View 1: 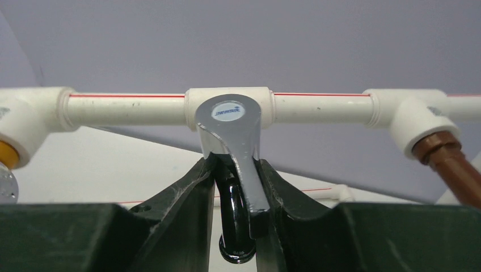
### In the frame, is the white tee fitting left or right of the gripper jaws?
right

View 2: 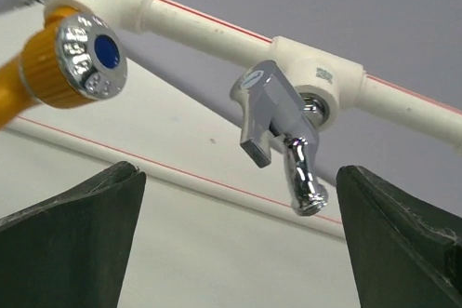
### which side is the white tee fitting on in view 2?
left

